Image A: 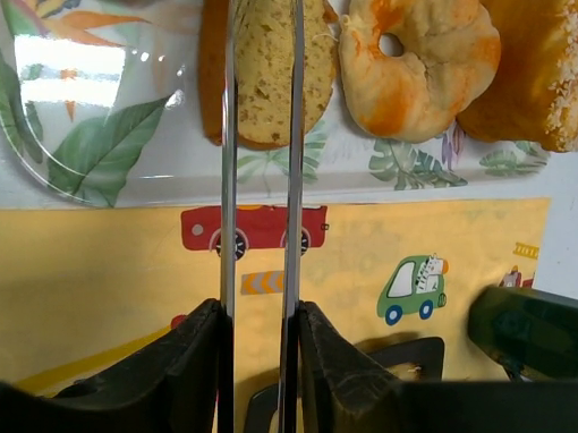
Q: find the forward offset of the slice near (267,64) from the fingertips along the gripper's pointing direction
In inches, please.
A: 5.2 inches forward.
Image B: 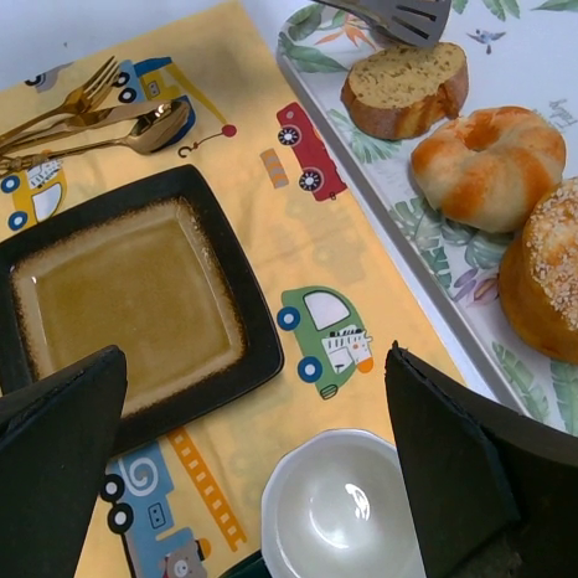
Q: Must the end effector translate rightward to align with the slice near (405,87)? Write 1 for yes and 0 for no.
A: 1
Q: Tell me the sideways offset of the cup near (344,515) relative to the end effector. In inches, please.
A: For the cup near (344,515): 2.0 inches to the right.
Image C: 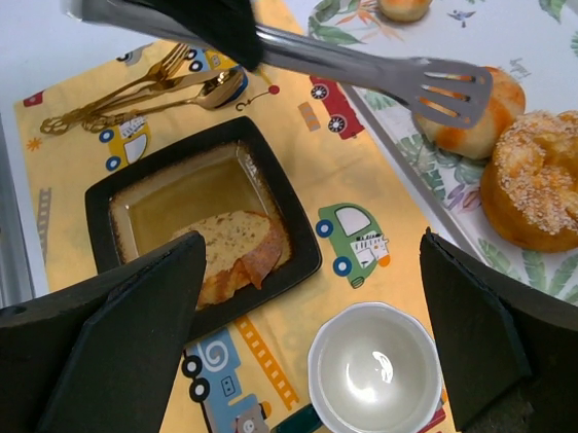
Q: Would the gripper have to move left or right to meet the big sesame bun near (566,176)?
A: I'd say right.
